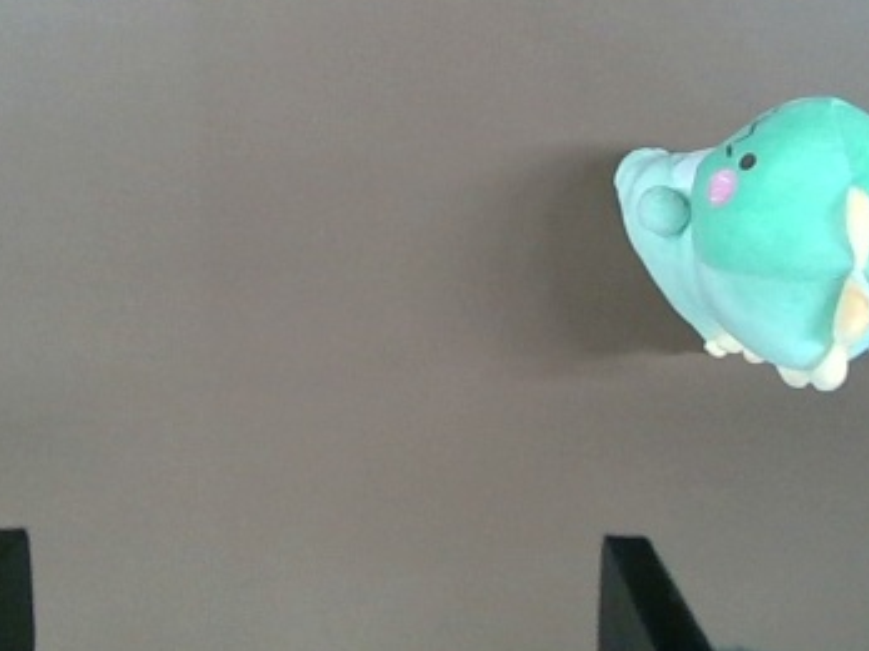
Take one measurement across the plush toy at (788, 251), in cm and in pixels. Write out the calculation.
True size ≈ 12.6 cm
Edge pixels: (748, 123), (832, 388)
Apparent size = √((832 − 748)² + (388 − 123)²) = 278 px
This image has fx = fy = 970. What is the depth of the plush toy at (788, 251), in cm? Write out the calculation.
Depth = focal length × true size / apparent size = 970 × 12.6 / 278 = 44.0 cm
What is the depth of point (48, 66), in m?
0.583
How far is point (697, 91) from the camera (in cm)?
58.4
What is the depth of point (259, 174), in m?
0.592
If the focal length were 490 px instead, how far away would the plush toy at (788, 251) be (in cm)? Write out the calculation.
Depth = focal length × true size / apparent size = 490 × 12.6 / 278 = 22.2 cm
